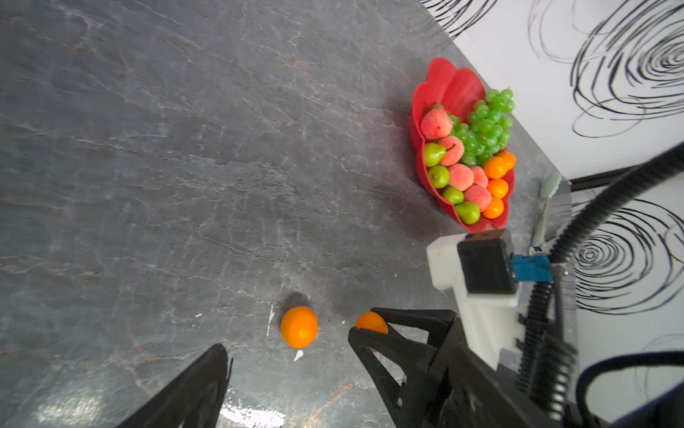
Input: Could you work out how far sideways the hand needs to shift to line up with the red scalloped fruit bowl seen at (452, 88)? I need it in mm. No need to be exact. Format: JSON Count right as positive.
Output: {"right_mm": 186}
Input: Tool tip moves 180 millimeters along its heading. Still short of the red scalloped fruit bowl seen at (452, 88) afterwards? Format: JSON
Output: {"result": true}
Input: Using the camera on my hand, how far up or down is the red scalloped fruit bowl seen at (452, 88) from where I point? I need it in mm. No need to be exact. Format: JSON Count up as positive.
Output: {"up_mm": 87}
